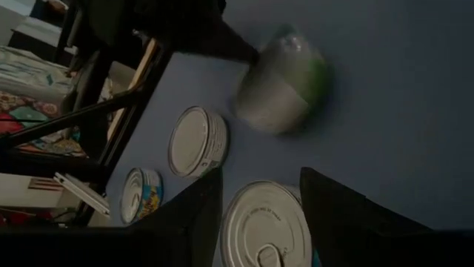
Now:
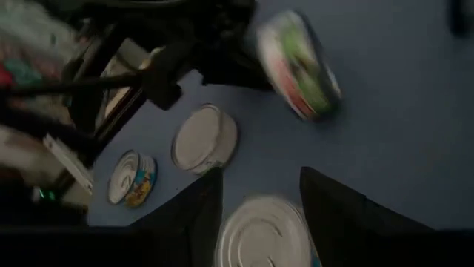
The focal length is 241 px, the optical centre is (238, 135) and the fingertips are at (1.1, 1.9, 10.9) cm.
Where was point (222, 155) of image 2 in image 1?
[216, 154]
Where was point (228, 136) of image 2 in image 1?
[218, 134]
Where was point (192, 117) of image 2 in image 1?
[182, 122]
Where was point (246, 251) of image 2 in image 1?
[251, 243]
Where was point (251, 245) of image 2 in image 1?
[255, 235]
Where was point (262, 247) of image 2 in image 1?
[266, 235]
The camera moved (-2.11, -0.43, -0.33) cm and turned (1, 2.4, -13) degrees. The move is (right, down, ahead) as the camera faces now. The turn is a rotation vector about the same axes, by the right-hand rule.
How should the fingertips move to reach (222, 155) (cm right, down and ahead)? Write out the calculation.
Same point in image 1: (216, 154)
Lens distortion: small
With the camera's turn undone = (216, 154) rotated by (-1, -2.4, 13) degrees = (202, 152)
Parallax in x = 202 − 222 = -20 px
Pixels from centre = 202 − 238 = -36 px
Depth = (focal length × move right − pixels from centre × move ahead) ÷ parallax = (241 × (-2.11) − (-36) × (-0.33)) ÷ (-20) = (-508.51 − 11.88) ÷ (-20) = -520.39 ÷ (-20) = 26.0 cm
Right of the camera = (x − centre x) × depth ÷ focal length = (222 − 238) × 26.0 ÷ 241 = -1.7 cm
Down from the camera = (y − centre y) × depth ÷ focal length = (155 − 135) × 26.0 ÷ 241 = 2.2 cm
Offset = (right, down, depth) − fingertips = (-1.7, 2.2, 26.0) − (1.1, 1.9, 10.9) = (-2.8, 0.3, 15.1) cm
Between the fingers? no
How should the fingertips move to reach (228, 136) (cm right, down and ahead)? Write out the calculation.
Same point in image 1: (218, 134)
Lens distortion: small
With the camera's turn undone = (218, 134) rotated by (-1, -2.4, 13) degrees = (208, 133)
Parallax in x = 208 − 228 = -20 px
Pixels from centre = 208 − 238 = -30 px
Depth = (focal length × move right − pixels from centre × move ahead) ÷ parallax = (241 × (-2.11) − (-30) × (-0.33)) ÷ (-20) = (-508.51 − 9.9) ÷ (-20) = -518.41 ÷ (-20) = 25.9 cm
Right of the camera = (x − centre x) × depth ÷ focal length = (228 − 238) × 25.9 ÷ 241 = -1.1 cm
Down from the camera = (y − centre y) × depth ÷ focal length = (136 − 135) × 25.9 ÷ 241 = 0.1 cm
Offset = (right, down, depth) − fingertips = (-1.1, 0.1, 25.9) − (1.1, 1.9, 10.9) = (-2.2, -1.8, 15.0) cm
Between the fingers? no
